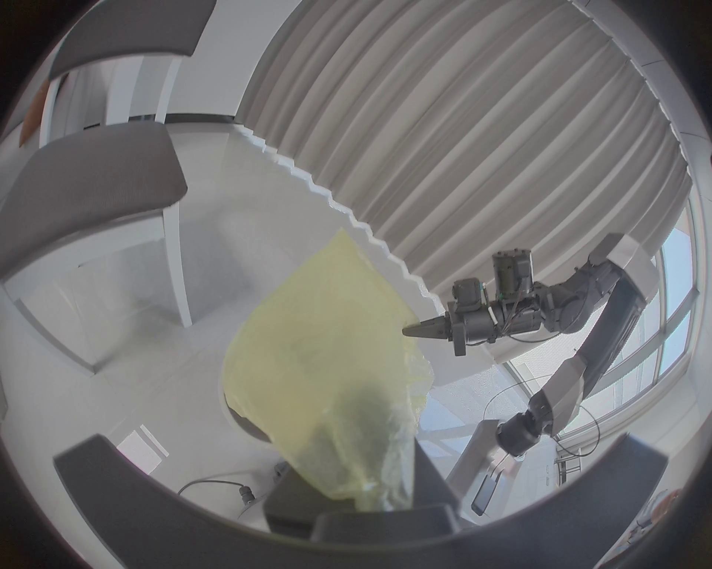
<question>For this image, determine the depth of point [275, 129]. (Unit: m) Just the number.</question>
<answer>1.25</answer>
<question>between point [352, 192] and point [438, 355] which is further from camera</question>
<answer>point [352, 192]</answer>
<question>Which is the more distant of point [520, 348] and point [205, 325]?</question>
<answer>point [520, 348]</answer>
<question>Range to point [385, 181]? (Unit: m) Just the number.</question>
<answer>1.19</answer>
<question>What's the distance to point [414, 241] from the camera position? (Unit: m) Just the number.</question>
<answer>1.31</answer>
